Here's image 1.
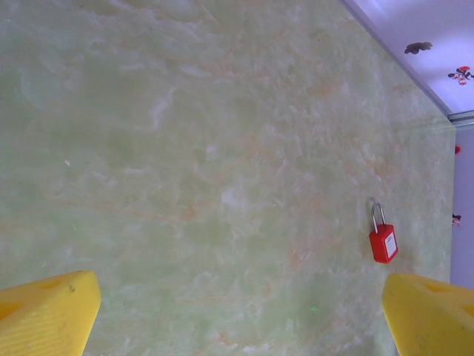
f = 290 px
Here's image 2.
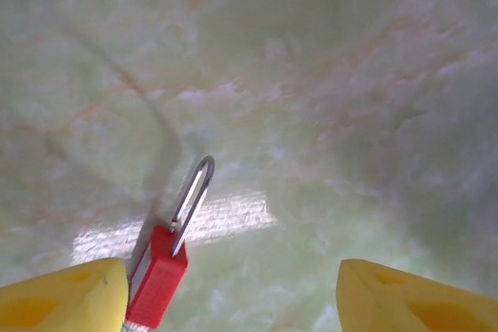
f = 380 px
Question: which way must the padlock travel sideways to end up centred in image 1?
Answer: left

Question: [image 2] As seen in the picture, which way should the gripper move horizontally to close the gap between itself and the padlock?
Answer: left

